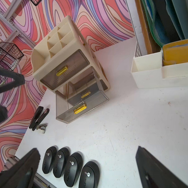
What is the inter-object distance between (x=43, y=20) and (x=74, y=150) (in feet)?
2.37

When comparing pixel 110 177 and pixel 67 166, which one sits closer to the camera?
pixel 110 177

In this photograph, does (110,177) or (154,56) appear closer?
(110,177)

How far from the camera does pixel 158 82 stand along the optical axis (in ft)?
1.19

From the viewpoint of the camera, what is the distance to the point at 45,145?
1.726 ft

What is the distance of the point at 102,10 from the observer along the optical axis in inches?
21.69

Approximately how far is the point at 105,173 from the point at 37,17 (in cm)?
83.8

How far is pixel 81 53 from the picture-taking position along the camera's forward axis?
1.105 feet

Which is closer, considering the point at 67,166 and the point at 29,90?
the point at 67,166

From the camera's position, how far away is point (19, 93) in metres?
0.72

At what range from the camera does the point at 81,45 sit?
327mm

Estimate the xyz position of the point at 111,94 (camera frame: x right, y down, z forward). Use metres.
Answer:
(0.075, 0.003, 0.471)

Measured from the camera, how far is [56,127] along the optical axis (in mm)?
550

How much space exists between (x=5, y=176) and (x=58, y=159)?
40.5cm

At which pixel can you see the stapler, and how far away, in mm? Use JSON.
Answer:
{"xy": [38, 117], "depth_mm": 653}

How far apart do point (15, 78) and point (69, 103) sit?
0.27 m

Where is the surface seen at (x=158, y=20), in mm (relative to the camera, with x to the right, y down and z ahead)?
(171, -185, 290)

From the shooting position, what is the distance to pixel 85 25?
634mm
